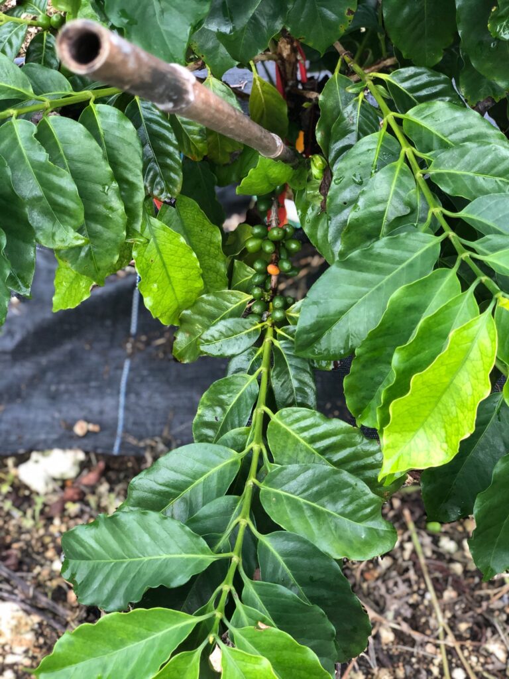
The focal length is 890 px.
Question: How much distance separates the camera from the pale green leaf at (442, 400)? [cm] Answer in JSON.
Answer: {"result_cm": 58.6}

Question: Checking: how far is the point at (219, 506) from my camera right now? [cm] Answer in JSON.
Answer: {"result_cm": 72.7}

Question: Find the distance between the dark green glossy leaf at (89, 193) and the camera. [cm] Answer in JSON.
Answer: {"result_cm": 72.7}

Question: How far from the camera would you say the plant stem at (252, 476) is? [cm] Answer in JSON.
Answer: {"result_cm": 74.6}

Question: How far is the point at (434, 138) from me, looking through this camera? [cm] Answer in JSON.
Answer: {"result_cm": 72.5}

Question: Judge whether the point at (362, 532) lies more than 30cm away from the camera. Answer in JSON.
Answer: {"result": true}

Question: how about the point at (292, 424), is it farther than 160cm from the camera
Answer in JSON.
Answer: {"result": false}

